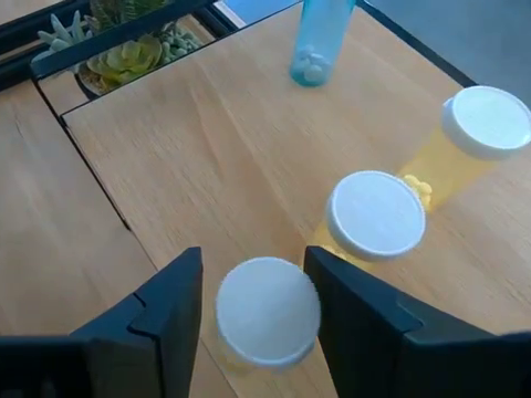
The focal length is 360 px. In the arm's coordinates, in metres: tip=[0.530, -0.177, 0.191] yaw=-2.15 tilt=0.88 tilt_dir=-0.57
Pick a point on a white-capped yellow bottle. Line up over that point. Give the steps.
White-capped yellow bottle: at (267, 312)
Where the gripper would land: (252, 298)
Offset right in the picture ~ 0.000 m
Offset up in the picture ~ -0.018 m
Picture right, in the arm's axes = (cos(yaw), sin(yaw)) = (cos(-2.15), sin(-2.15)) = (-0.547, -0.837)
Picture up, in the arm's axes = (-sin(yaw), cos(yaw)) = (0.837, -0.547)
Move = offset right * picture right + offset up * picture up = 0.000 * (-0.547, -0.837) + (-0.018) * (0.837, -0.547) = (-0.015, 0.010) m
Goal = tip + move = (0.530, -0.177) + (-0.015, 0.010) = (0.515, -0.167) m
Distance to move = sqrt((-0.015)**2 + 0.010**2) = 0.018 m
Lined up to begin with (within 0.02 m)? 0.018 < 0.02, so yes
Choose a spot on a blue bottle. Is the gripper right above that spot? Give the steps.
Blue bottle: at (316, 40)
Where the gripper would land: (252, 298)
Offset right in the picture ~ 0.035 m
Offset up in the picture ~ 0.121 m
Picture right, in the arm's axes = (cos(yaw), sin(yaw)) = (cos(-2.15), sin(-2.15)) = (-0.547, -0.837)
Picture up, in the arm's axes = (-sin(yaw), cos(yaw)) = (0.837, -0.547)
Move = offset right * picture right + offset up * picture up = 0.035 * (-0.547, -0.837) + 0.121 * (0.837, -0.547) = (0.082, -0.095) m
Goal = tip + move = (0.530, -0.177) + (0.082, -0.095) = (0.612, -0.272) m
Distance to move = sqrt(0.082**2 + (-0.095)**2) = 0.125 m
Lined up (within 0.02 m)? 0.125 >= 0.02, so no
